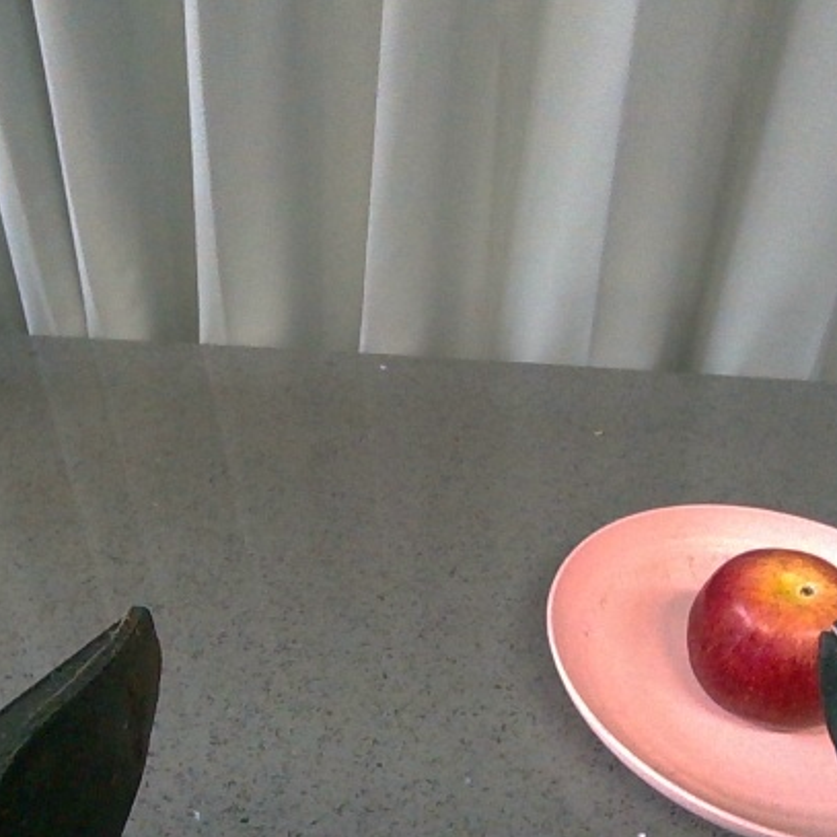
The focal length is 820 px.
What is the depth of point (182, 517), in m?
0.538
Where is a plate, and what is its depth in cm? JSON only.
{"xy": [620, 685], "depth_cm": 40.4}
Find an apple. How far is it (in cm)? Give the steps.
Pixel: (761, 611)
Opposite edges: (732, 712), (812, 556)
Apparent size = √((812 − 732)² + (712 − 556)²) = 175 px
Real size ≈ 8.0 cm
Distance from the camera = focal length × real size ÷ apparent size = 820 × 8.0 ÷ 175 = 37.5 cm
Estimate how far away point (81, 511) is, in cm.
54.4
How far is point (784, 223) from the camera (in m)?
0.642
